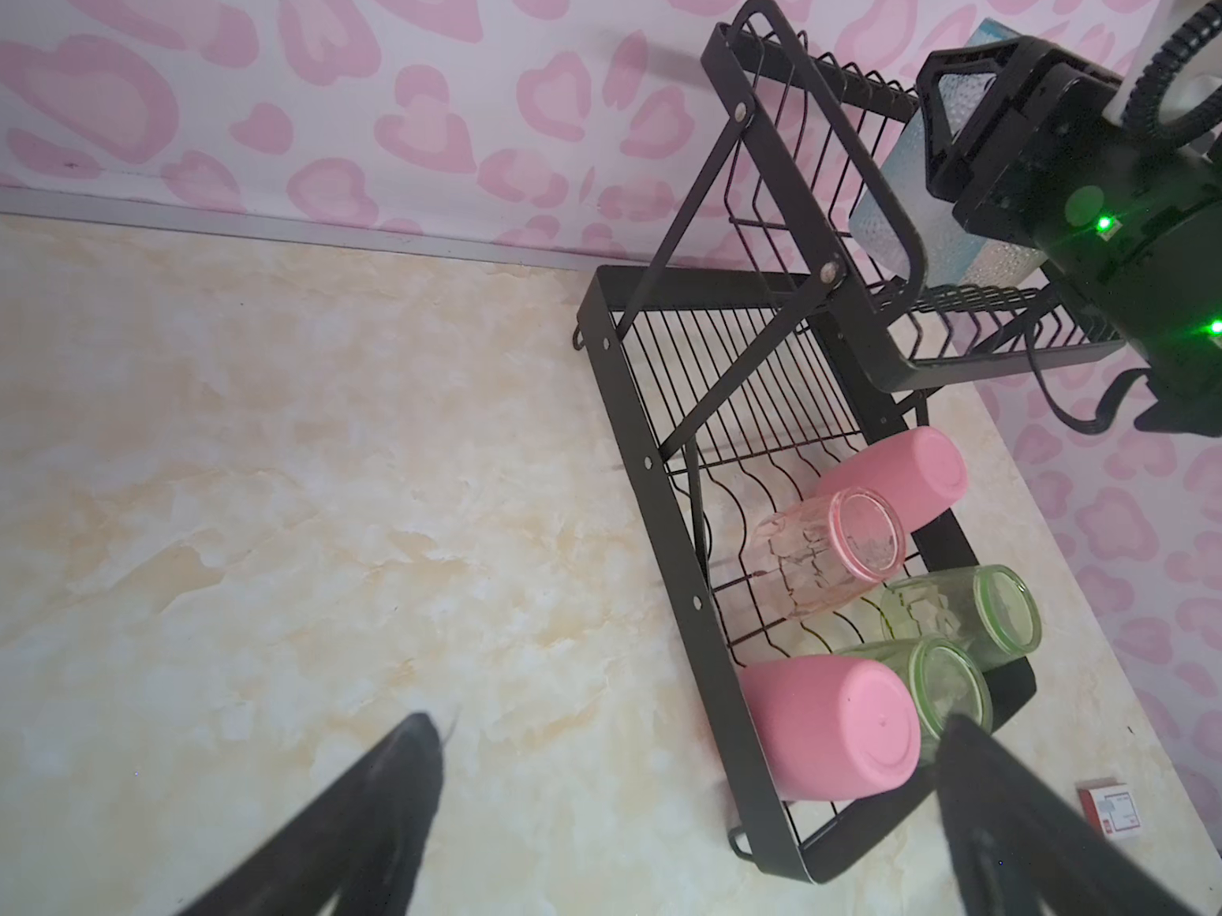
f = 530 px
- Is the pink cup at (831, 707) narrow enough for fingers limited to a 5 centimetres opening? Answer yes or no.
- no
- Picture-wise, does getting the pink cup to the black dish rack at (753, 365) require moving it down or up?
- up
